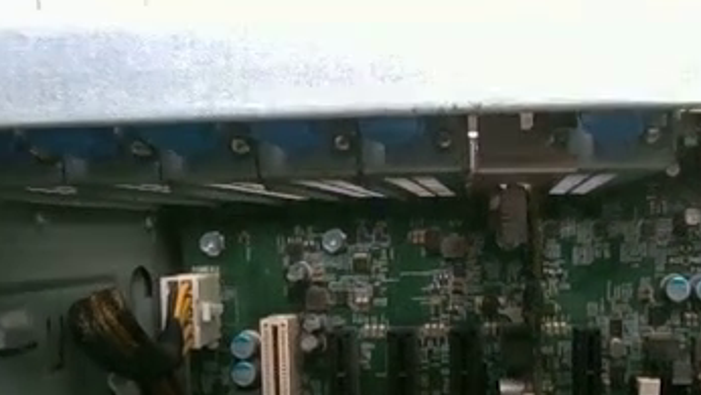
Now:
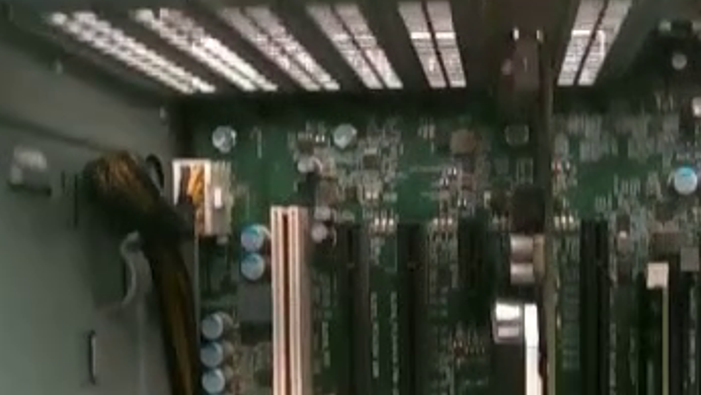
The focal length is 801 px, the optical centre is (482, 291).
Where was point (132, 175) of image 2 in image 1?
[116, 321]
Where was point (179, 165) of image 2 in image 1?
[166, 280]
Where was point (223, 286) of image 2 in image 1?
[215, 389]
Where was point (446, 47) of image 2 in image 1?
[433, 186]
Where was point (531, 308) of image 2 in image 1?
out of view
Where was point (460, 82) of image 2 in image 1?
[449, 193]
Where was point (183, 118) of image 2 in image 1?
[170, 224]
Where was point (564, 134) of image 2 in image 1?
[556, 239]
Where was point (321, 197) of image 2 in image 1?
[311, 302]
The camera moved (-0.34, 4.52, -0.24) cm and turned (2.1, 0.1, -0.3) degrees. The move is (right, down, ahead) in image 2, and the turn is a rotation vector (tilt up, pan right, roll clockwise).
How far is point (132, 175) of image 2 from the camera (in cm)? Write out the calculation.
Match in image 1: (116, 321)
Lens distortion: small
With the camera's turn undone = (116, 321) rotated by (-2.1, -0.1, 0.3) degrees = (113, 349)
Shift in y = 349 - 175 = 174 px
Pixels from centre = 349 - 291 = 58 px
Depth = (focal length * move down - pixels from centre * move ahead) / shift = (801 * 4.52 - 58 * (-0.24)) / 174 = (3620.52 - (-13.92)) / 174 = 3634.44 / 174 = 20.9 cm
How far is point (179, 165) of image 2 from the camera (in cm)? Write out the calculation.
Match in image 1: (166, 280)
Lens distortion: small
With the camera's turn undone = (166, 280) rotated by (-2.1, -0.1, 0.3) degrees = (164, 308)
Shift in y = 308 - 165 = 143 px
Pixels from centre = 308 - 291 = 17 px
Depth = (focal length * move down - pixels from centre * move ahead) / shift = (801 * 4.52 - 17 * (-0.24)) / 143 = (3620.52 - (-4.08)) / 143 = 3624.6 / 143 = 25.3 cm
